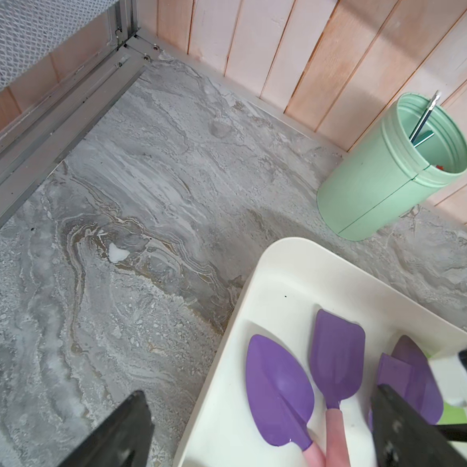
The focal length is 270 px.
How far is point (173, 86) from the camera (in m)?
0.395
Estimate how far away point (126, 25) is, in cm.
41.6
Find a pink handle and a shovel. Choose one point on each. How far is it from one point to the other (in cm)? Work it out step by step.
Pink handle: at (338, 463), depth ≈ 24.5 cm
Shovel: at (280, 390), depth ≈ 26.9 cm
Offset in the image plane ≈ 7.2 cm
Depth offset = 26.9 - 24.5 = 2.4 cm
Total distance = √(offset in the image plane² + depth offset²) = √(7.2² + 2.4²) = 7.6 cm
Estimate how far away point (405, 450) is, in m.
0.073
